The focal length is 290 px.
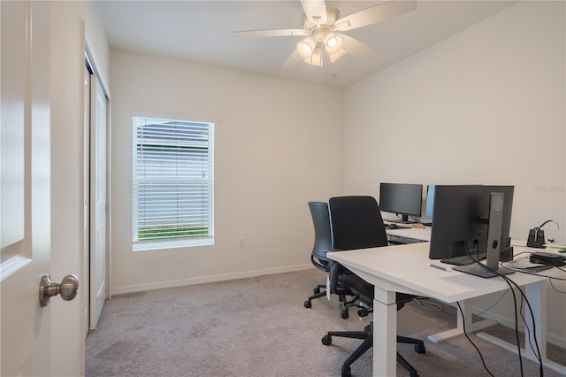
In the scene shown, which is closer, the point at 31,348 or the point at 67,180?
the point at 31,348

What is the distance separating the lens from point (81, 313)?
1.69m

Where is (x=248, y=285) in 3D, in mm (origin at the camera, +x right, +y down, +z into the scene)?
(-417, 1156, 3434)

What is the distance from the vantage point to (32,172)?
2.01 feet

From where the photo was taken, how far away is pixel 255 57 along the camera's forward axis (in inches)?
132

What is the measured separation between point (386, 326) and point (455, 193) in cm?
70

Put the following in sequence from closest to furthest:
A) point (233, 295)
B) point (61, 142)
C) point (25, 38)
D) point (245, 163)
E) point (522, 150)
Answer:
point (25, 38) < point (61, 142) < point (522, 150) < point (233, 295) < point (245, 163)

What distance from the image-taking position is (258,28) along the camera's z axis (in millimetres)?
2732

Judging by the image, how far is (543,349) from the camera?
1.90 meters

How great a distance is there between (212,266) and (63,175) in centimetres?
245

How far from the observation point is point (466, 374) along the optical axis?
1.81 metres

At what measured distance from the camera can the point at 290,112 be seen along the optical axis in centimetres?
405

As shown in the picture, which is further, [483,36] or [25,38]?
[483,36]

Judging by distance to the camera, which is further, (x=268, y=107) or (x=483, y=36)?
(x=268, y=107)

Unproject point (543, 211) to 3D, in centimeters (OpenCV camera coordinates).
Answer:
(202, 18, 223)

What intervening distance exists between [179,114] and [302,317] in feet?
8.60

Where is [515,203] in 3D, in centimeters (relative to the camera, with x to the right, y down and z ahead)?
(193, 12, 240)

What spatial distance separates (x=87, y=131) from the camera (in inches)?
86.5

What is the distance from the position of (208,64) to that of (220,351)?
3.10 metres

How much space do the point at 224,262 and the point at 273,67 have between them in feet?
8.33

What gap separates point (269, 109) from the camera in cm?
391

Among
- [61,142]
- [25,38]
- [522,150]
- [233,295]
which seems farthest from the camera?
[233,295]

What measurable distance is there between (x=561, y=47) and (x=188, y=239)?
392 centimetres
